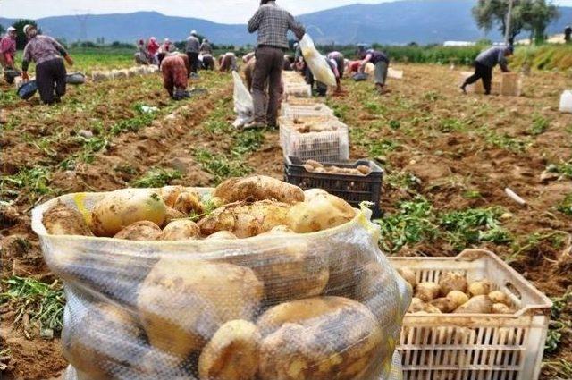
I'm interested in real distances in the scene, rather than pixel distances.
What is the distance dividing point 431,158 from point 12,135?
572cm

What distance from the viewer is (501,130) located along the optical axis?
9.77 metres

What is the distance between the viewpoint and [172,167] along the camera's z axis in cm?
671

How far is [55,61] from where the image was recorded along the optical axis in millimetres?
11688

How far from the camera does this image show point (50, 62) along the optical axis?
1165 cm

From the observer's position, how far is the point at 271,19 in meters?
8.94

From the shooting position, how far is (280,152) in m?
7.77

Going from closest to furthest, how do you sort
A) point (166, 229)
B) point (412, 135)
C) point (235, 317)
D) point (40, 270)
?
point (235, 317) < point (166, 229) < point (40, 270) < point (412, 135)

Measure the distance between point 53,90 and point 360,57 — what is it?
18.5 m

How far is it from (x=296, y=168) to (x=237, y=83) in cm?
558

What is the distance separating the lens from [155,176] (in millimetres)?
5926

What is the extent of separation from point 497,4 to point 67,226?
83257mm

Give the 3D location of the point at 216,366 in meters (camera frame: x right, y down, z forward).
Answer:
(-0.21, 0.53, 1.64)

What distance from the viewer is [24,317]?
3.20 m

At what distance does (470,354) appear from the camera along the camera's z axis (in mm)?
2682

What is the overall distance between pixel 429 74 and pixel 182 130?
2302cm

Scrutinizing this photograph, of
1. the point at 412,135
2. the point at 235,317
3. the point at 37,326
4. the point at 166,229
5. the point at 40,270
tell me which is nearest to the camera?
the point at 235,317

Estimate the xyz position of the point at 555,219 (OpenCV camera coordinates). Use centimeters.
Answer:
(249, 27, 509)

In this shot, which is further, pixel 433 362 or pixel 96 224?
pixel 433 362

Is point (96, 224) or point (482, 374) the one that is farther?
point (482, 374)

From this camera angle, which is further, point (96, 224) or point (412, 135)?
point (412, 135)

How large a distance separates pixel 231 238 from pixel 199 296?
354mm

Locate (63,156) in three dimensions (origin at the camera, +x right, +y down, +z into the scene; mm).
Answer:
(-2781, -424, 6867)
